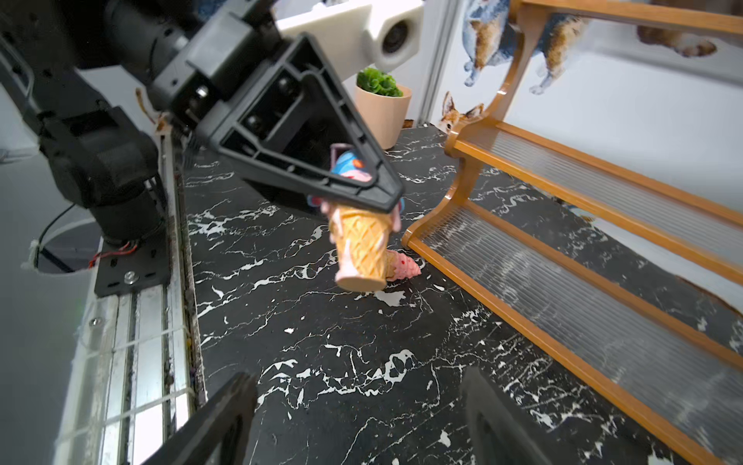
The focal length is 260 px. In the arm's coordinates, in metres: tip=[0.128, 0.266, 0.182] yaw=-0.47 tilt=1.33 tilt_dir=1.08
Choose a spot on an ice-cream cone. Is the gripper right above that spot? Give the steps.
Ice-cream cone: at (361, 250)
Where the gripper would land: below the image
Gap right in the image ≈ -0.003 m
Gap up in the image ≈ 0.042 m
Image right, in the arm's axes = (cos(yaw), sin(yaw)) = (cos(-0.47), sin(-0.47)) = (0.892, -0.453)
Image up, in the arm's axes = (-sin(yaw), cos(yaw)) = (0.453, 0.892)
Move = gap right × image right + gap up × image up = -0.003 × (0.892, -0.453) + 0.042 × (0.453, 0.892) = (0.016, 0.039) m
Goal = tip + move = (0.128, 0.266) + (0.016, 0.039) = (0.144, 0.305) m
Length of the move = √(0.016² + 0.039²) = 0.042 m
Lined up (within 0.02 m)? 0.042 ≥ 0.02, so no
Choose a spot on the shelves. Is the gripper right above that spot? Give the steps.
Shelves: at (523, 323)
Where the gripper would land: below the image
Gap right in the image ≈ 0.210 m
Gap up in the image ≈ 0.136 m
Image right, in the arm's axes = (cos(yaw), sin(yaw)) = (cos(-0.47), sin(-0.47)) = (0.892, -0.453)
Image up, in the arm's axes = (-sin(yaw), cos(yaw)) = (0.453, 0.892)
Move = gap right × image right + gap up × image up = 0.210 × (0.892, -0.453) + 0.136 × (0.453, 0.892) = (0.249, 0.026) m
Goal = tip + move = (0.128, 0.266) + (0.249, 0.026) = (0.377, 0.292) m
Length of the move = √(0.249² + 0.026²) = 0.250 m
Lined up (within 0.02 m)? 0.250 ≥ 0.02, so no
